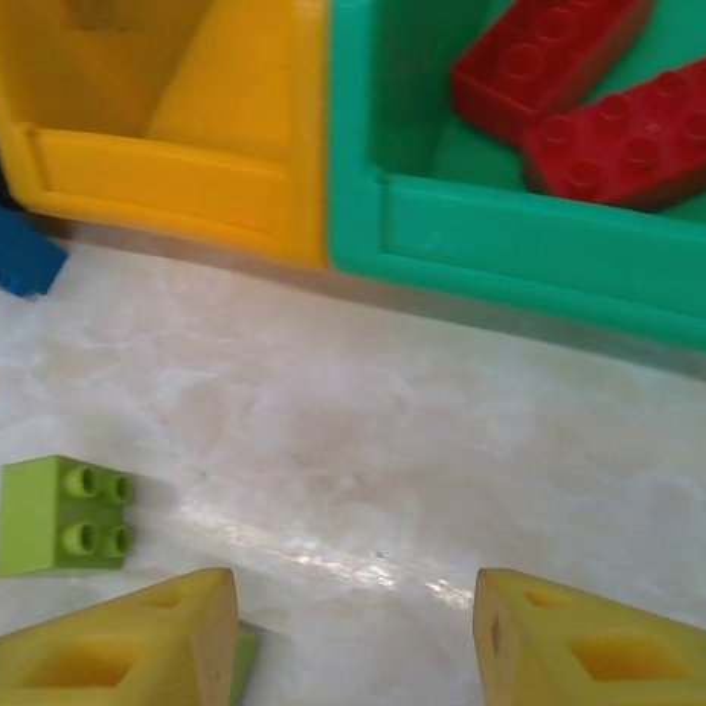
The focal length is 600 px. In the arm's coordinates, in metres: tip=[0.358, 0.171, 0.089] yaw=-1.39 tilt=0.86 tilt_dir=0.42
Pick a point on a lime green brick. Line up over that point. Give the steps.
Lime green brick: pixel (63, 503)
Where the gripper would land: (430, 602)
Error right in the image ≈ -0.097 m
Error up in the image ≈ 0.027 m
Image right, in the arm's axes = (cos(yaw), sin(yaw)) = (cos(-1.39), sin(-1.39)) = (0.180, -0.984)
Image up, in the arm's axes = (-sin(yaw), cos(yaw)) = (0.984, 0.180)
Move = error right · image right + error up · image up = -0.097 · (0.180, -0.984) + 0.027 · (0.984, 0.180) = (0.009, 0.100) m
Goal = tip + move = (0.358, 0.171) + (0.009, 0.100) = (0.367, 0.271) m
Distance to move = √(0.009² + 0.100²) = 0.100 m
Already lined up (within 0.02 m)? 0.100 ≥ 0.02, so no
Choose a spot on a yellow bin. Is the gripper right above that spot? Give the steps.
Yellow bin: pixel (163, 115)
Where the gripper would land: (430, 602)
Error right in the image ≈ -0.095 m
Error up in the image ≈ 0.184 m
Image right, in the arm's axes = (cos(yaw), sin(yaw)) = (cos(-1.39), sin(-1.39)) = (0.180, -0.984)
Image up, in the arm's axes = (-sin(yaw), cos(yaw)) = (0.984, 0.180)
Move = error right · image right + error up · image up = -0.095 · (0.180, -0.984) + 0.184 · (0.984, 0.180) = (0.164, 0.127) m
Goal = tip + move = (0.358, 0.171) + (0.164, 0.127) = (0.522, 0.298) m
Distance to move = √(0.164² + 0.127²) = 0.207 m
Lined up (within 0.02 m)? 0.207 ≥ 0.02, so no
